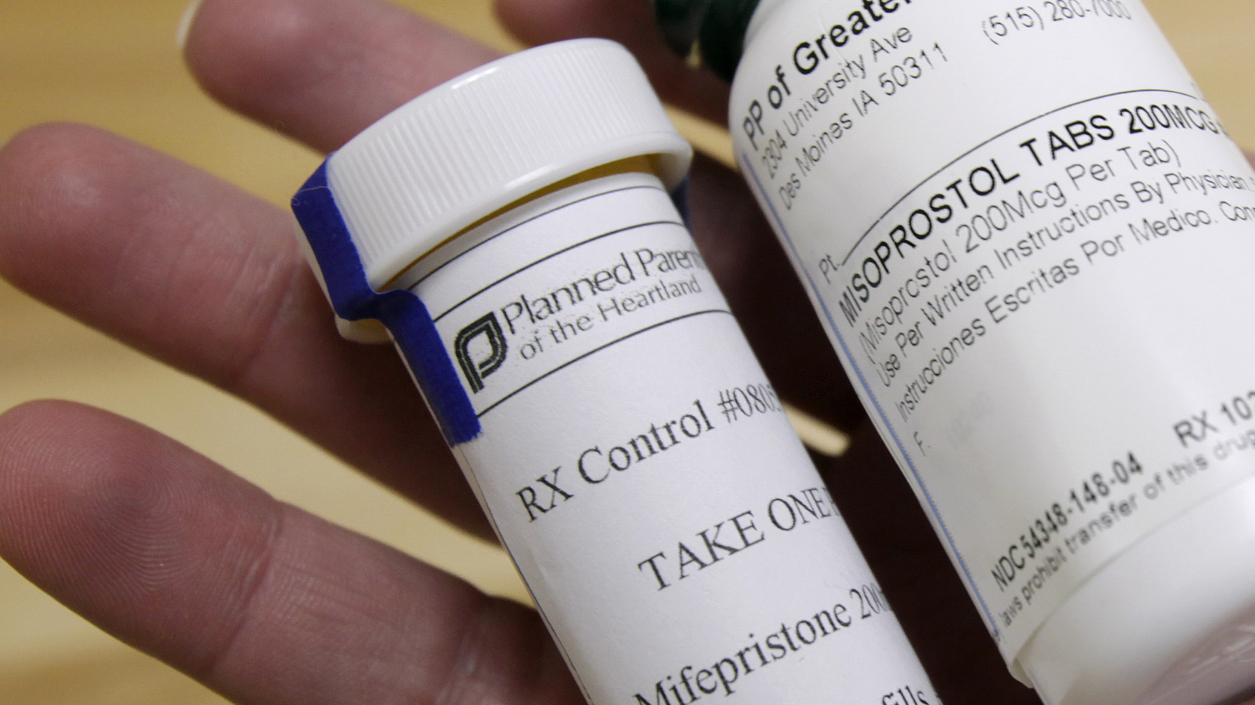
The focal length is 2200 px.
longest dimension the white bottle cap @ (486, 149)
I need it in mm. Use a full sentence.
The actual length of the white bottle cap @ (486, 149) is close to 29 mm.
